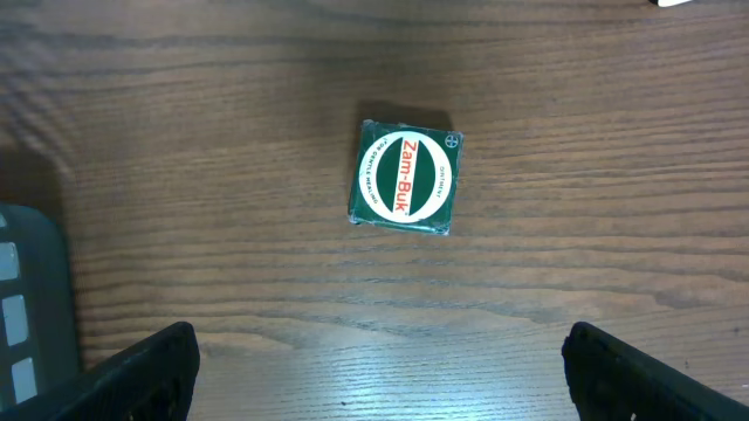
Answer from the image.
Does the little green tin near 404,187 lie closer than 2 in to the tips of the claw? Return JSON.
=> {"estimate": false}
